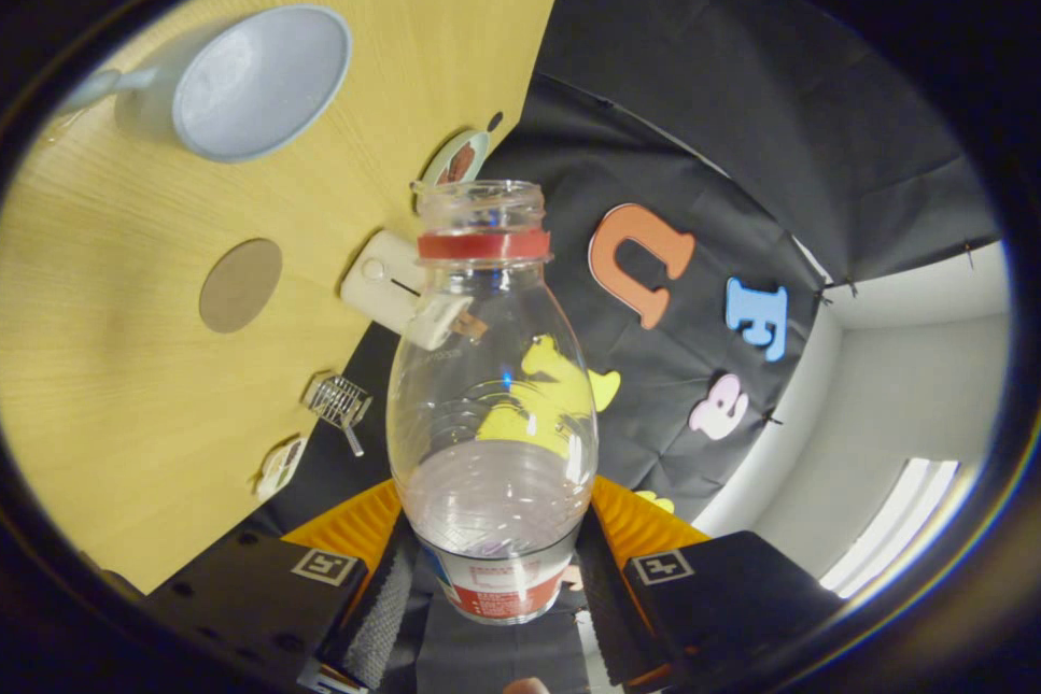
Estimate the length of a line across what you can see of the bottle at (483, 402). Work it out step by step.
Real size ≈ 5.6 cm
Edges: (389, 402), (593, 402)
Apparent size = 593 - 389 = 204 px
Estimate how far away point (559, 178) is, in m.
0.843
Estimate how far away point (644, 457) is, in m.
0.993
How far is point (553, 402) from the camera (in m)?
0.085
